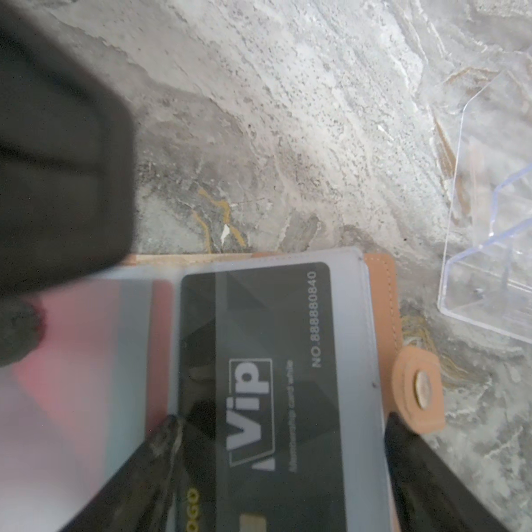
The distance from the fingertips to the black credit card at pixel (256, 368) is 21 millimeters.
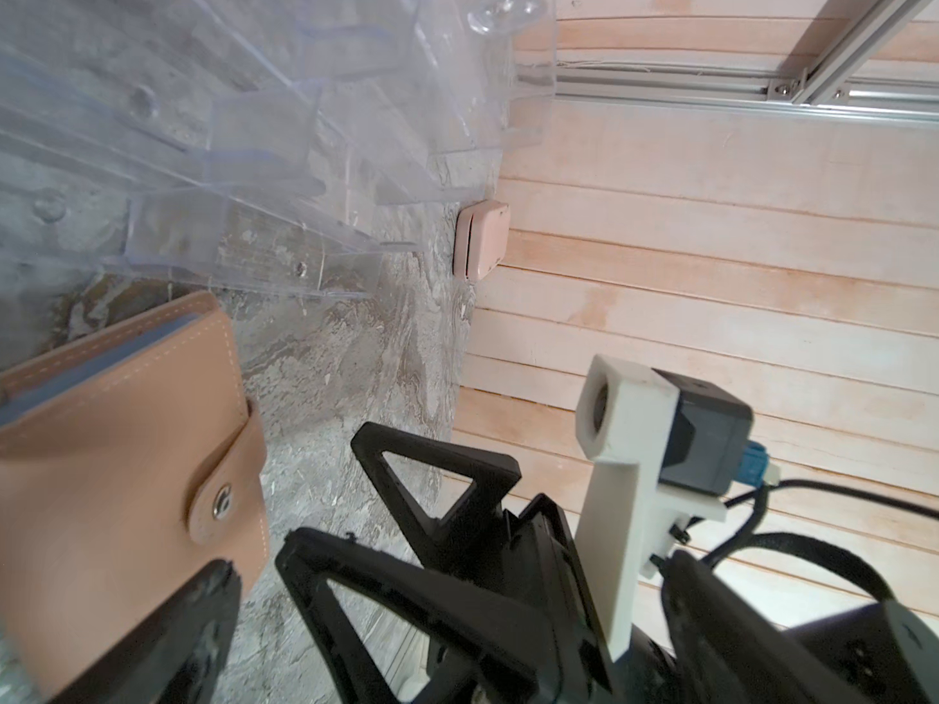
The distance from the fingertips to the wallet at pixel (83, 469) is 103 millimeters.
